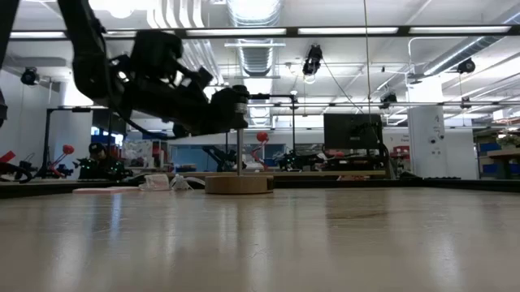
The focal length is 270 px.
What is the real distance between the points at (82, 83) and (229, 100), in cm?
21.4
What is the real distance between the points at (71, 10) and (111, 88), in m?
0.139
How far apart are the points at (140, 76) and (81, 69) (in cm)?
8.0
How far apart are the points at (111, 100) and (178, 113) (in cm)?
10.1
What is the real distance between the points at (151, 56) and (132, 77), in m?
0.051
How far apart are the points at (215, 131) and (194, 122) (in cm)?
8.9
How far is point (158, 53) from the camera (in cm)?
41.5
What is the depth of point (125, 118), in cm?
40.5
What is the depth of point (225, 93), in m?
0.421
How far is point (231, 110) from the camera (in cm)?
42.5
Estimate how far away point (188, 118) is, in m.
0.453
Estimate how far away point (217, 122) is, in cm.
42.4
